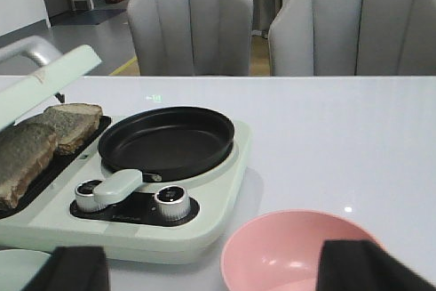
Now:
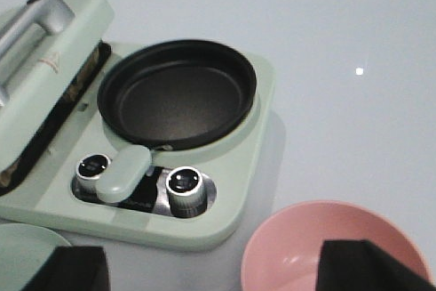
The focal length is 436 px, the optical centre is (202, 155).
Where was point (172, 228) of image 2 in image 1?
[159, 233]
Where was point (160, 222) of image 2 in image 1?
[148, 229]
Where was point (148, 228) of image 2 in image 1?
[138, 234]
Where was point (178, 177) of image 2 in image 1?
[166, 191]
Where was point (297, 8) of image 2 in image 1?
[272, 100]
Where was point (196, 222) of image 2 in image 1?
[181, 228]
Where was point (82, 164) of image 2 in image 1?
[80, 185]
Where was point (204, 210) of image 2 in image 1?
[188, 220]
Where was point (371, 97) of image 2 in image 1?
[339, 156]
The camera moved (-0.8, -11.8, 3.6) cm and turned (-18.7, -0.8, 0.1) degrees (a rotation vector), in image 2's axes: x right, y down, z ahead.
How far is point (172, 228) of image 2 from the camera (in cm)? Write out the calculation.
Same point in image 1: (159, 233)
Lens distortion: small
With the camera's turn undone = (159, 233) rotated by (18.7, 0.8, -0.1) degrees = (165, 89)
Shift in y = 89 - 228 = -139 px
Pixels from centre = 89 - 155 = -66 px
Depth = (focal length · move down - pixels from centre · move ahead) / shift = (436 · (-11.8) - (-66) · 3.6) / (-139) = (-5144.8 - (-237.6)) / (-139) = -4907.2 / (-139) = 35.3 cm
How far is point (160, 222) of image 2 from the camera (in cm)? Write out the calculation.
Same point in image 1: (148, 229)
Lens distortion: small
With the camera's turn undone = (148, 229) rotated by (18.7, 0.8, -0.1) degrees = (154, 86)
Shift in y = 86 - 222 = -136 px
Pixels from centre = 86 - 155 = -69 px
Depth = (focal length · move down - pixels from centre · move ahead) / shift = (436 · (-11.8) - (-69) · 3.6) / (-136) = (-5144.8 - (-248.4)) / (-136) = -4896.4 / (-136) = 36.0 cm
